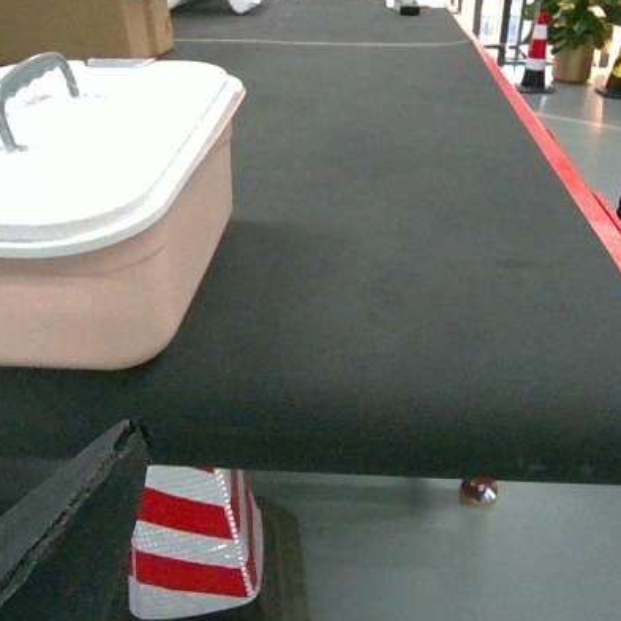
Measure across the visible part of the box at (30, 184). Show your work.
Physical size ≈ 22.8 cm
Opposite edges: (21, 366), (38, 55)
Size in pixels = √((38 - 21)² + (366 - 55)²) = 311 px
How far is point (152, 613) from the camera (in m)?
1.03
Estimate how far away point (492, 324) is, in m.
0.53
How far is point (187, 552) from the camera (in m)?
0.99
